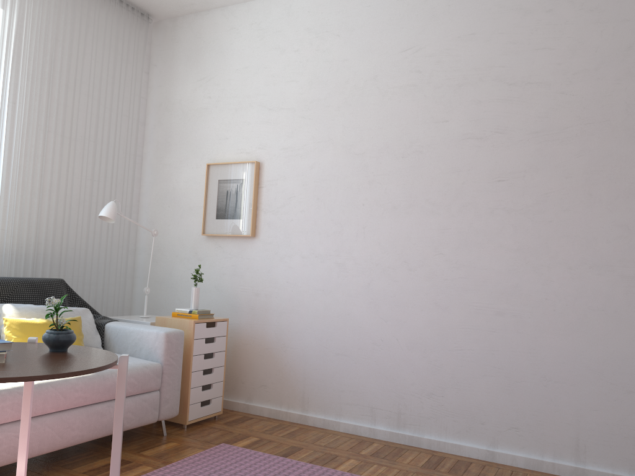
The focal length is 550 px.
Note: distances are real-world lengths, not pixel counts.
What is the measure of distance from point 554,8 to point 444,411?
2.32 metres

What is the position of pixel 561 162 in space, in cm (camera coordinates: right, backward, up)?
(131, -295, 46)

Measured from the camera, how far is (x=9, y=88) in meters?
3.31

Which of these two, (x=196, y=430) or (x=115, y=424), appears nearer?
(x=115, y=424)

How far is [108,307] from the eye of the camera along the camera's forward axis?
13.2 feet

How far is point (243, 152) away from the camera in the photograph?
12.8ft

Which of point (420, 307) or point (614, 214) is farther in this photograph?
point (420, 307)

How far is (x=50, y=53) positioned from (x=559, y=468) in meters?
3.84

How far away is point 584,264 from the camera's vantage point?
2.86 meters

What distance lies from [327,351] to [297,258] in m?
0.63

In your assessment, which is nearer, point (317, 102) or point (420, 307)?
point (420, 307)

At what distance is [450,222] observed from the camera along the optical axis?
3.20 m

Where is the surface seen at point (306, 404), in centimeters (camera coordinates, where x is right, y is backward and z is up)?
(-7, -354, -101)

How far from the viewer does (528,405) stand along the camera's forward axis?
293 cm

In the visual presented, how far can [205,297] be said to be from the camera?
3.97 m

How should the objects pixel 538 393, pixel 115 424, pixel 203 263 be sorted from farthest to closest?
pixel 203 263 > pixel 538 393 > pixel 115 424

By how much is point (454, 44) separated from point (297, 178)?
128cm

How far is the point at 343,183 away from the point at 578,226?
55.0 inches

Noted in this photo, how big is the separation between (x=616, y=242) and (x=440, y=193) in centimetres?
96

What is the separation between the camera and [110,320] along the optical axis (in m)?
3.30

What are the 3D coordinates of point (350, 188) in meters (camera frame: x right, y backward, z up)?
(0.21, -3.50, 0.38)

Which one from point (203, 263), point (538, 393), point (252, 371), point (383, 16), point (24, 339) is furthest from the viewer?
point (203, 263)

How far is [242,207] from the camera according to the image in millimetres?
3822
